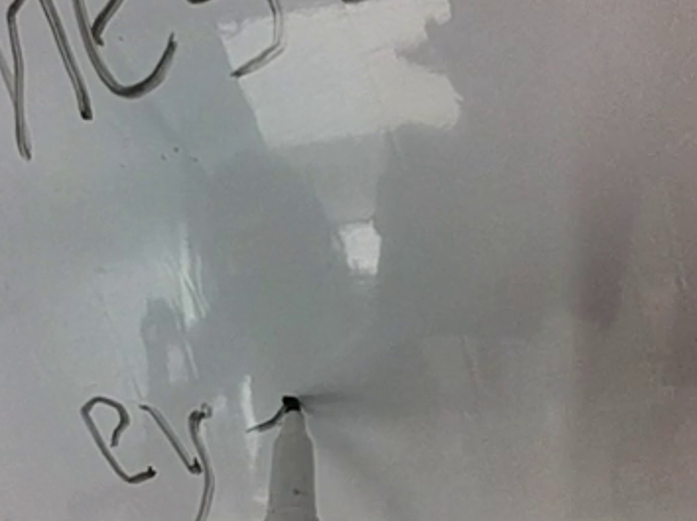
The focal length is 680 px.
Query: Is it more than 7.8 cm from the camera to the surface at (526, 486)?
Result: yes
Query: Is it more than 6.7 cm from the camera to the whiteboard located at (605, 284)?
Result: yes
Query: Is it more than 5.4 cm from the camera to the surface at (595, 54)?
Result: yes
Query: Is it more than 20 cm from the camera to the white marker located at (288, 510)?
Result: no
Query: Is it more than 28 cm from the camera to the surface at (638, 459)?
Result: no
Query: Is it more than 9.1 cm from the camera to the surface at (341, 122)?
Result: yes
